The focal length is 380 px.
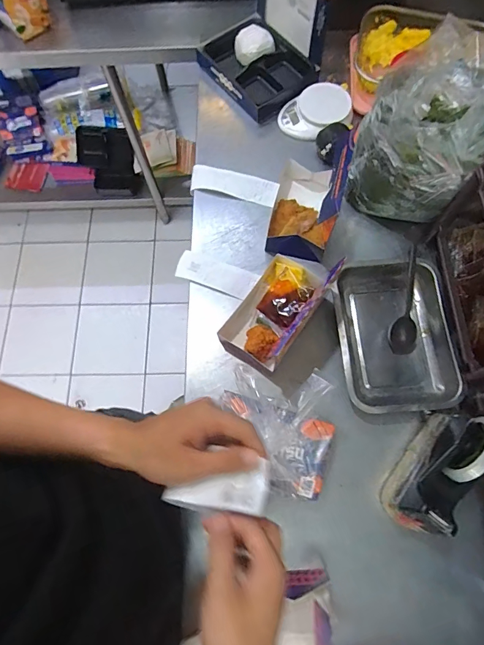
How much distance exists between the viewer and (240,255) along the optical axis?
0.72 m

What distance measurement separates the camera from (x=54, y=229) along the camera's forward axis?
1.71 metres

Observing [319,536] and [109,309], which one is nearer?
[319,536]

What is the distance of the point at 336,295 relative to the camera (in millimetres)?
639

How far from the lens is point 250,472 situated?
14.35 inches

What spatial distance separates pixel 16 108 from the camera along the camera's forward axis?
156.3cm

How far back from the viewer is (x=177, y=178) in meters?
1.57

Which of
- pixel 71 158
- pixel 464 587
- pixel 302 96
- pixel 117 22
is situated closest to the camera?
pixel 464 587

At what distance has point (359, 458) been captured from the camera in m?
0.61

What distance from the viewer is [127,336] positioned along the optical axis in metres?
1.62

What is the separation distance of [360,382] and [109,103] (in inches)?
60.69

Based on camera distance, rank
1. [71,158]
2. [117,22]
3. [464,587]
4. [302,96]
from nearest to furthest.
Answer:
[464,587] < [302,96] < [117,22] < [71,158]

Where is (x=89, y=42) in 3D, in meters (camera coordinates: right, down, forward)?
(-0.408, -0.749, 1.007)

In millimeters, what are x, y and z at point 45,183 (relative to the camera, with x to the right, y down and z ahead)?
(-829, -589, 1591)

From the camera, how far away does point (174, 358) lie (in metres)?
1.61

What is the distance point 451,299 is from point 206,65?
74.9cm

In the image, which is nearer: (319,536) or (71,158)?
(319,536)

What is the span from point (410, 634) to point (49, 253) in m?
1.83

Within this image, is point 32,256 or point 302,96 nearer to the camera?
point 302,96

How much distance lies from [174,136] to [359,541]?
5.090ft

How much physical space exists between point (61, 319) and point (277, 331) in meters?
1.30

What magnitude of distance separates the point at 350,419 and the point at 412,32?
0.83 metres

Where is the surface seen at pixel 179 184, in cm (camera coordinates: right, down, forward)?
(-26.1, -58.0, 158.1)
